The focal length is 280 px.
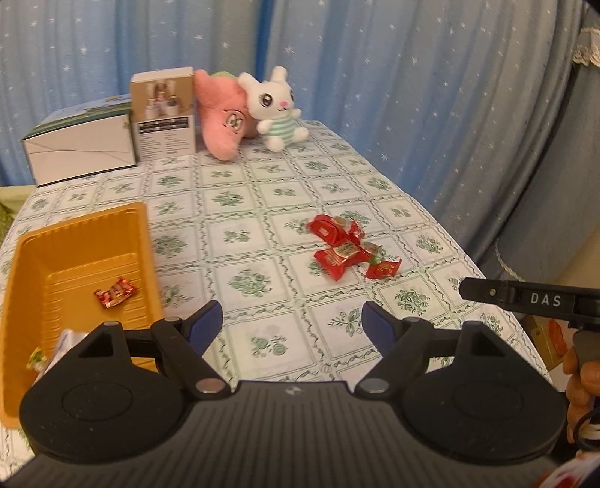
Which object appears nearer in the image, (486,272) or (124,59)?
(124,59)

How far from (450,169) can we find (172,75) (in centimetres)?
110.6

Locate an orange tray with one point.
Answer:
[33,270]

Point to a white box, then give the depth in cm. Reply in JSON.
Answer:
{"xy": [78, 148], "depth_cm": 44.0}

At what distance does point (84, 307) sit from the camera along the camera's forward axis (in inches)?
11.03

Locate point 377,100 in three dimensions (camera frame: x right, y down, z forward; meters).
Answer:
(0.283, -0.460, 0.832)

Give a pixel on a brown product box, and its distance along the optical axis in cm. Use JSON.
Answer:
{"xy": [162, 115], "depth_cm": 49.8}

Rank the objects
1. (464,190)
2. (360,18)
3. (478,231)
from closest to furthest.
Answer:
(360,18) < (464,190) < (478,231)

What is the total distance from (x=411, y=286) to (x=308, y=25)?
69.7cm

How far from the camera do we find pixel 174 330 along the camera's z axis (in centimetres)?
8.7

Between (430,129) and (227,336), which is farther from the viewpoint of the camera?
(430,129)

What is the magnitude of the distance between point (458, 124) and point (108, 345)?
119.0 centimetres

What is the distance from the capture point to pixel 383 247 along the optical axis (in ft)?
1.409

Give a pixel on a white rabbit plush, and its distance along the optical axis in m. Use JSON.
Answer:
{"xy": [277, 107], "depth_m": 0.556}

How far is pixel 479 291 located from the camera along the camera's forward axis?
0.196m

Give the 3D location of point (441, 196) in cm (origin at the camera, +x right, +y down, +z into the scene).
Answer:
(67.8, -18.9, 114.6)

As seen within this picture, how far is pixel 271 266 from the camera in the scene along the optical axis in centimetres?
37.5

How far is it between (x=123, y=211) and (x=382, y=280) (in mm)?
373

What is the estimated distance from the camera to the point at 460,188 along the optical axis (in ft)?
3.518

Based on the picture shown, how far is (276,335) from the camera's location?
30.2 cm

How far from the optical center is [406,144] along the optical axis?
914 millimetres

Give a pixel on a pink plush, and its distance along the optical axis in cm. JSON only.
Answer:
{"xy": [221, 113], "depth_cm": 55.4}
